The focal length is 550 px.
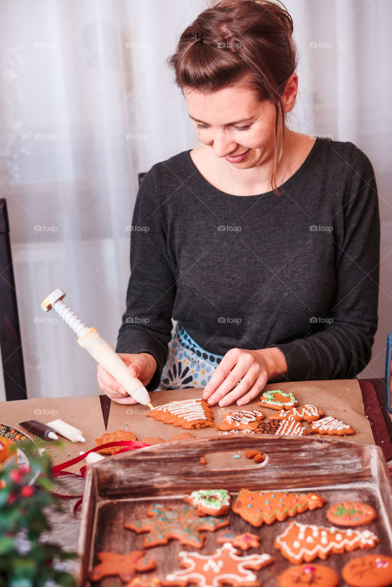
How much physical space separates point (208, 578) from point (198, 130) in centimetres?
89

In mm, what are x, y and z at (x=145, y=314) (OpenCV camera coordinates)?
(-132, 56, 1452)

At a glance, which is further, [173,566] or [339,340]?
[339,340]

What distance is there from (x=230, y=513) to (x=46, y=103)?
1.59 m

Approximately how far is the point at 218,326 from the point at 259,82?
0.60 metres

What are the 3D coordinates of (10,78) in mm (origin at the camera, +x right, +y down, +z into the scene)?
(-618, -718, 1830)

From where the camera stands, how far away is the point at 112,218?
1986 millimetres

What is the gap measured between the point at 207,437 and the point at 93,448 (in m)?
0.27

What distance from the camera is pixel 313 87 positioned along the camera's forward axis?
185 centimetres

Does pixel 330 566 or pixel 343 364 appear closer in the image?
pixel 330 566

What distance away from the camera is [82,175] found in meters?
1.94

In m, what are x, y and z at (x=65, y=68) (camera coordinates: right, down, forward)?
(-0.43, -0.75, 1.83)

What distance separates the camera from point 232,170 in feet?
4.54

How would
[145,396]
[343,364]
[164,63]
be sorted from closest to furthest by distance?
1. [145,396]
2. [343,364]
3. [164,63]

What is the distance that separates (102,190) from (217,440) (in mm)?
1408

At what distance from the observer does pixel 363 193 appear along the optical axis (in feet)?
4.47

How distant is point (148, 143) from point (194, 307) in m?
0.76

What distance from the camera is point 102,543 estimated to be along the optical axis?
0.64 m

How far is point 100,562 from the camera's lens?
0.61 meters

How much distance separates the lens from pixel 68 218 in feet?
6.47

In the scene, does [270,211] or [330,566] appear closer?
[330,566]

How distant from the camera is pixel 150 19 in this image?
70.1 inches

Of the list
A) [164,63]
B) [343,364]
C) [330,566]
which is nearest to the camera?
[330,566]
